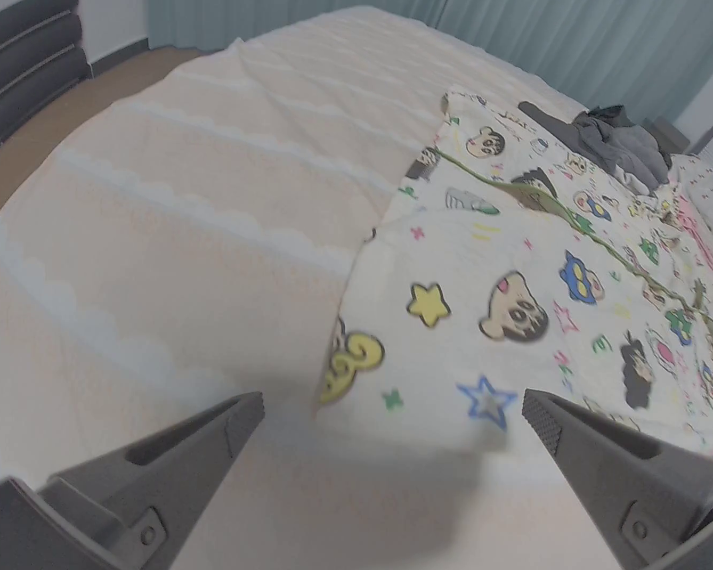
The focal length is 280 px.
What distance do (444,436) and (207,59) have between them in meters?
0.412

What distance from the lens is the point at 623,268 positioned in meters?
0.193

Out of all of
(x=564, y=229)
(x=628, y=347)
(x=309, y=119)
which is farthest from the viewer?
(x=309, y=119)

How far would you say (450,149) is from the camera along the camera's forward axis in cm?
22.4

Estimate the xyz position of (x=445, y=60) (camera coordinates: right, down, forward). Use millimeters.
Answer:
(177, -474, 451)

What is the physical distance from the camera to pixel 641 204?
31.0 cm

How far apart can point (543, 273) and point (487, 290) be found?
2.14 inches

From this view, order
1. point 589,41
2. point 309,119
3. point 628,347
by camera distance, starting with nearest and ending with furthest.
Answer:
point 628,347, point 309,119, point 589,41

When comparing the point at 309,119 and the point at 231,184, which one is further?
the point at 309,119

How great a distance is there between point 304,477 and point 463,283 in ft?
0.369

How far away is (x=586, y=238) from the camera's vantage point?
0.190 meters

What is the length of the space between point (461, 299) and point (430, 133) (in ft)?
0.618

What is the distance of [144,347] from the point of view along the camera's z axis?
9.5 cm

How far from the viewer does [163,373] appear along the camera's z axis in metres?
0.092

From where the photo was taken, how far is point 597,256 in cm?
18.7

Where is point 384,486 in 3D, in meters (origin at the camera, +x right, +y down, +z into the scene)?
(0.008, 0.073, 0.088)

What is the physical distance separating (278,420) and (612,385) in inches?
7.18

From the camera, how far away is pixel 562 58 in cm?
88.5

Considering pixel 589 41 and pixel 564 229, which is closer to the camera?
pixel 564 229

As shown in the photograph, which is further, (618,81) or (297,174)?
(618,81)

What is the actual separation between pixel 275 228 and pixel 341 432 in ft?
0.330

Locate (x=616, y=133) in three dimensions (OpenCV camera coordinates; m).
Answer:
(0.529, -0.305, 0.363)

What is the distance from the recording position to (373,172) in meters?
0.184
